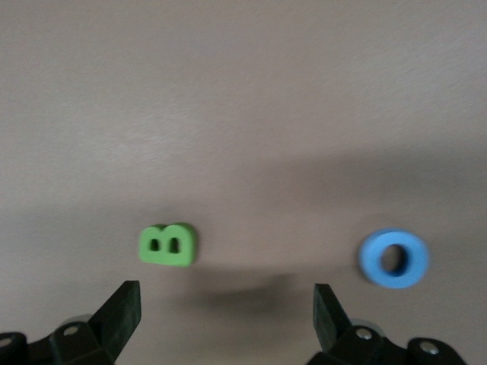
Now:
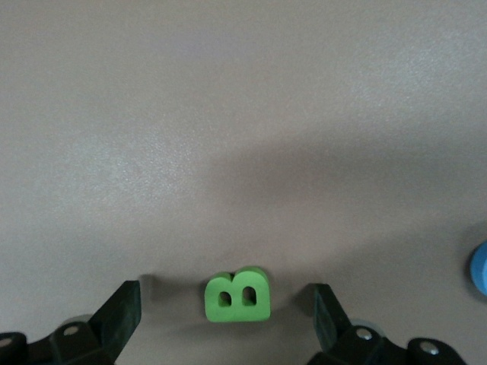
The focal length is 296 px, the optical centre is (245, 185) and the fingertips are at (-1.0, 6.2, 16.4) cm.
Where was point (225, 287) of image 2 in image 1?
[156, 235]
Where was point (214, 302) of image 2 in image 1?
[146, 246]
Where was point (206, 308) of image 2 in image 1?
[139, 250]
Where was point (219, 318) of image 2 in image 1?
[149, 260]
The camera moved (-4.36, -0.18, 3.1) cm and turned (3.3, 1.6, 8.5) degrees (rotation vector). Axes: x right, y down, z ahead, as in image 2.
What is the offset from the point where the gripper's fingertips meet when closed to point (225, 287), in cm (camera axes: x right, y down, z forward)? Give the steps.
Same point in image 1: (156, 235)
Lens distortion: small
With the camera's turn undone = (156, 235) rotated by (-3.3, -1.6, -8.5) degrees = (156, 267)
Parallax in x = 156 - 225 = -69 px
Pixels from centre = 156 - 245 = -89 px
Depth = (focal length * move right - pixels from centre * move ahead) / parallax = (296 * (-4.36) - (-89) * 3.1) / (-69) = (-1290.56 - (-275.9)) / (-69) = -1014.66 / (-69) = 14.7 cm
Right of the camera = (x - centre x) * depth / focal length = (225 - 245) * 14.7 / 296 = -1.0 cm
Down from the camera = (y - centre y) * depth / focal length = (287 - 185) * 14.7 / 296 = 5.1 cm
From the fingertips = (right, down, depth) - fingertips = (-1.0, 5.1, 14.7) - (-1.0, 6.2, 16.4) = (0.0, -1.1, -1.7) cm
Would closing now pinch that exact spot? maybe
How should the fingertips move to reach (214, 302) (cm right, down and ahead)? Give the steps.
Same point in image 1: (146, 246)
Lens distortion: small
With the camera's turn undone = (146, 246) rotated by (-3.3, -1.6, -8.5) degrees = (147, 280)
Parallax in x = 147 - 214 = -67 px
Pixels from centre = 147 - 245 = -98 px
Depth = (focal length * move right - pixels from centre * move ahead) / parallax = (296 * (-4.36) - (-98) * 3.1) / (-67) = (-1290.56 - (-303.8)) / (-67) = -986.76 / (-67) = 14.7 cm
Right of the camera = (x - centre x) * depth / focal length = (214 - 245) * 14.7 / 296 = -1.5 cm
Down from the camera = (y - centre y) * depth / focal length = (302 - 185) * 14.7 / 296 = 5.8 cm
From the fingertips = (right, down, depth) - fingertips = (-1.5, 5.8, 14.7) - (-1.0, 6.2, 16.4) = (-0.5, -0.4, -1.7) cm
Would closing now pinch that exact spot? yes
